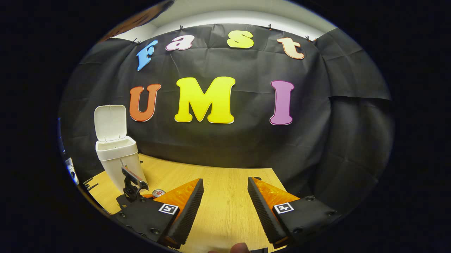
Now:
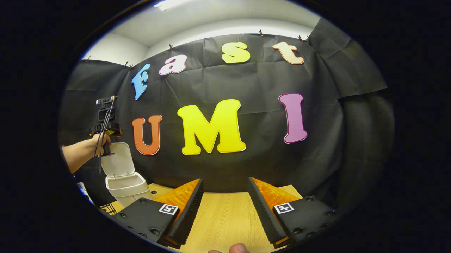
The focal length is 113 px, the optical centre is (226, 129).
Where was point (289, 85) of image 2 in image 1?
[283, 74]
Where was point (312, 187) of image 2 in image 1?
[291, 175]
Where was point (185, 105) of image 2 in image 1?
[185, 76]
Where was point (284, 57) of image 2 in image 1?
[285, 51]
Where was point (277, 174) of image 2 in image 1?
[259, 154]
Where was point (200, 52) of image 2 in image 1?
[208, 34]
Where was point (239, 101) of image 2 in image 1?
[234, 79]
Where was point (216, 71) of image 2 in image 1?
[219, 52]
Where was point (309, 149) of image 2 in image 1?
[293, 135]
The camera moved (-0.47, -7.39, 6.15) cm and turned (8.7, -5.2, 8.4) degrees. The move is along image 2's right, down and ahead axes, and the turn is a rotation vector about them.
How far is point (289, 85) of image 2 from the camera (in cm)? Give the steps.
Same point in image 1: (283, 74)
Lens distortion: too large to triangulate
Depth ≈ 56.0 cm
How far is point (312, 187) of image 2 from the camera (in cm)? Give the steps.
Same point in image 1: (291, 175)
Lens distortion: too large to triangulate
Depth ≈ 55.9 cm
